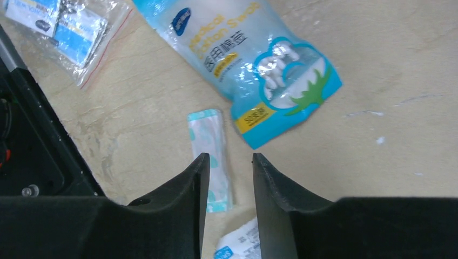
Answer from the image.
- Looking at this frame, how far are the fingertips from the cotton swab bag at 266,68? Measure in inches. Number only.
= 3.0
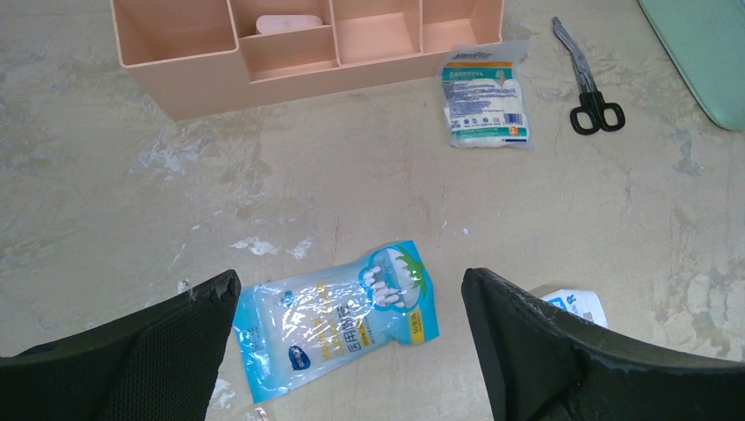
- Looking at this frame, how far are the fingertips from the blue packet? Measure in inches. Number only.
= 7.4
